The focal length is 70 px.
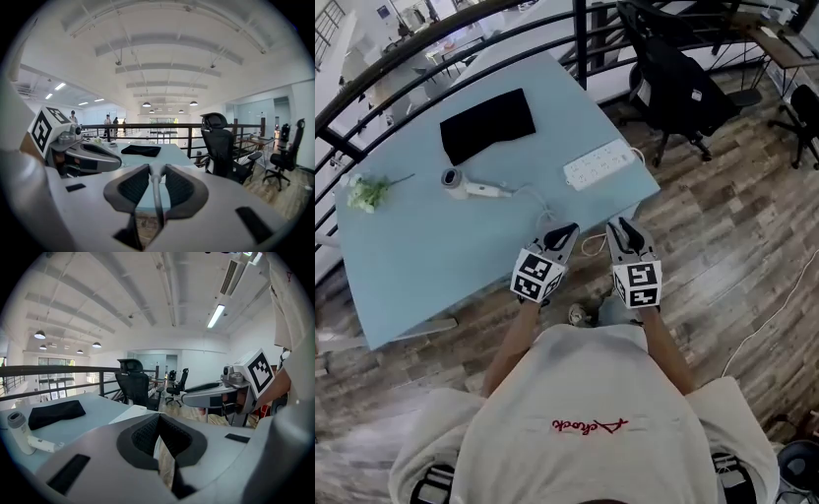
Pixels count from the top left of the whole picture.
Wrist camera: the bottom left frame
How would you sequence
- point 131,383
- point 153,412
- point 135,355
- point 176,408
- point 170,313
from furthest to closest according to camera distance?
point 135,355 → point 170,313 → point 176,408 → point 131,383 → point 153,412

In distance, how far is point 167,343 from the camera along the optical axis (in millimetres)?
3575

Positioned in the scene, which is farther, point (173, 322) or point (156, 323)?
point (156, 323)

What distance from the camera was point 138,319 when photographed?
3348 mm

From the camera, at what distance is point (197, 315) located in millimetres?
2412

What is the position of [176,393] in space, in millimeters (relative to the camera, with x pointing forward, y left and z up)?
(2205, -581, -522)

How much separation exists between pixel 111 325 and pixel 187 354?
15.804 ft

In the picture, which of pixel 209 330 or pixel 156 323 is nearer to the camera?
pixel 209 330

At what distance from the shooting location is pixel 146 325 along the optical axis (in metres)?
3.81

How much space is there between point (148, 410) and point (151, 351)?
5146 mm

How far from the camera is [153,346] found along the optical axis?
3.78 metres

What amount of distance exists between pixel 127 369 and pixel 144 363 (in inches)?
196.23

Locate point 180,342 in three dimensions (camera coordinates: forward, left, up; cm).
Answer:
(340.0, -113.4, 170.2)

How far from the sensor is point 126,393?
39.69 inches

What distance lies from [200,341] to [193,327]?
2.613ft

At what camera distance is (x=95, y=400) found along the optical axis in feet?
1.53

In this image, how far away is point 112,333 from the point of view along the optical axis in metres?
4.21
